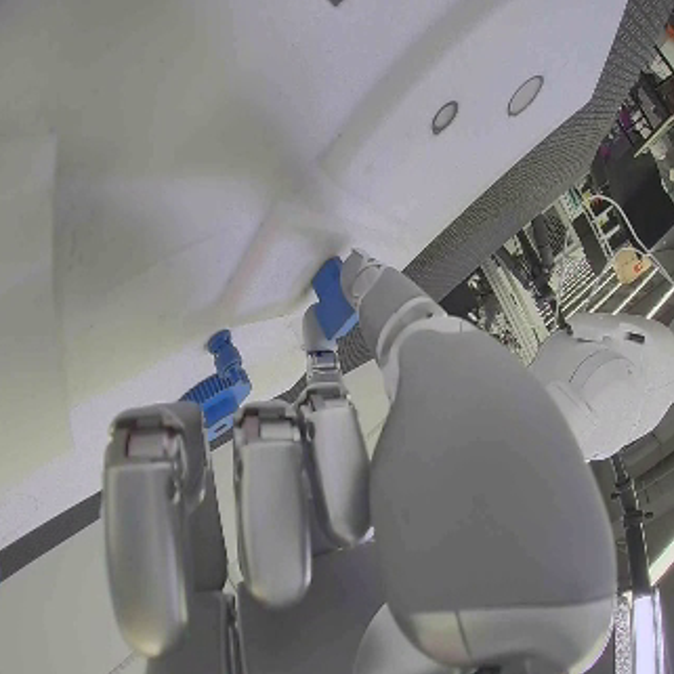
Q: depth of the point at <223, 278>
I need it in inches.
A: Close to 4.3 inches.
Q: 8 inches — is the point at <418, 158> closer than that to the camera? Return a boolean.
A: True
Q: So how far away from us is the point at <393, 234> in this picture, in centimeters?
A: Depth: 16.9 centimeters.
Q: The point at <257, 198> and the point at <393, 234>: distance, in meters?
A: Somewhere around 0.101 meters.
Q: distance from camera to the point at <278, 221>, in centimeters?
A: 10.4 centimeters or so.
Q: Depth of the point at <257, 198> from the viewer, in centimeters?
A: 8.9 centimeters or so.
